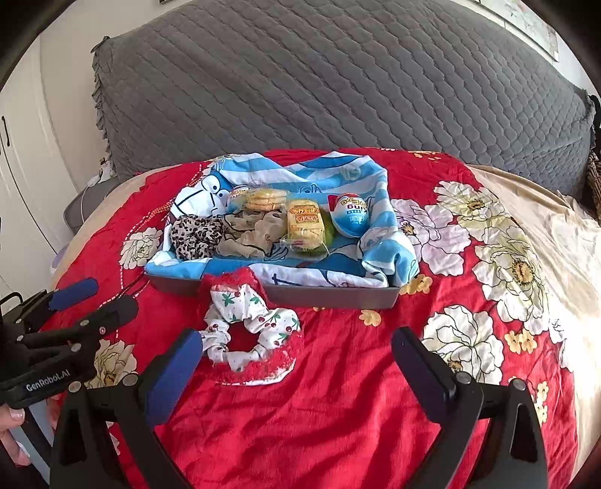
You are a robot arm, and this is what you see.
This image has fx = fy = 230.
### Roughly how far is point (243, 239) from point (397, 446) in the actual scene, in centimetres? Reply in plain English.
The Euclidean distance from point (243, 239) to point (397, 446) measures 24.5 cm.

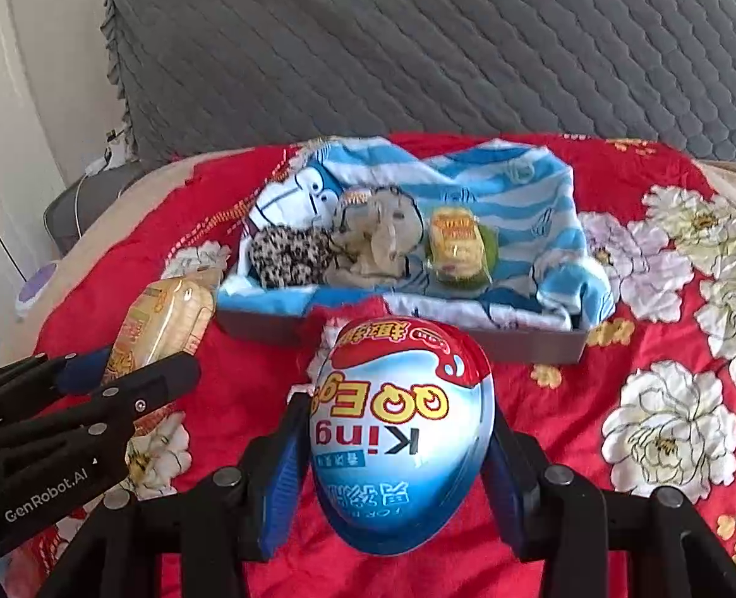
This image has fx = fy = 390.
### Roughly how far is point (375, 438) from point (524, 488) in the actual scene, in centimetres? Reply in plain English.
The Euclidean distance from point (375, 438) to point (524, 488) measures 3.4 cm.

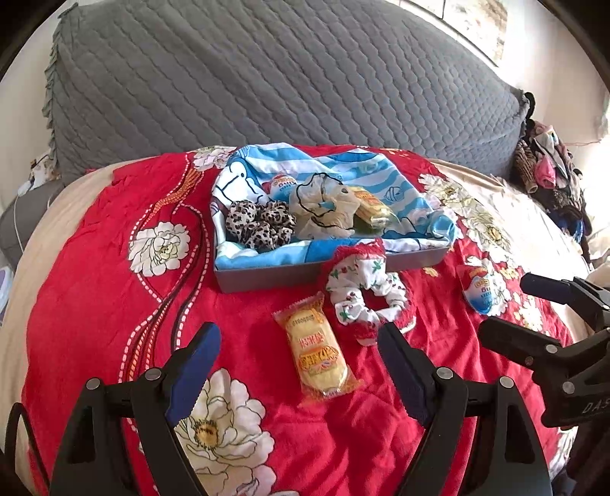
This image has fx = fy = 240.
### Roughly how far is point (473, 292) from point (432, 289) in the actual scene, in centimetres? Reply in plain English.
The Euclidean distance from point (473, 292) to point (432, 289) measures 5.9 cm.

